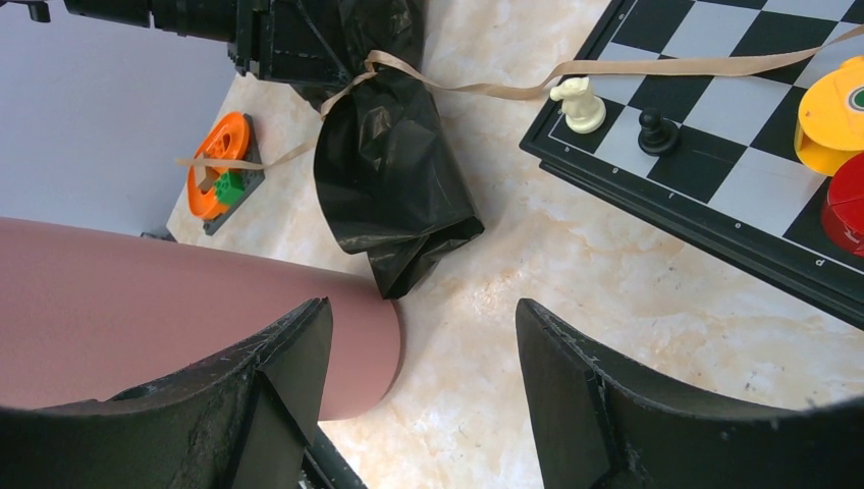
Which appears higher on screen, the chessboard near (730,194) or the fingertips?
the chessboard near (730,194)
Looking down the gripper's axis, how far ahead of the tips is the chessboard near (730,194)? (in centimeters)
8.5 cm
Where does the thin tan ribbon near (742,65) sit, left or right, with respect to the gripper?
right
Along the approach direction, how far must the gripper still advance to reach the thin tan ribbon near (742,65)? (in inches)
5.7 in
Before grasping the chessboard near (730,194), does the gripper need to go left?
no
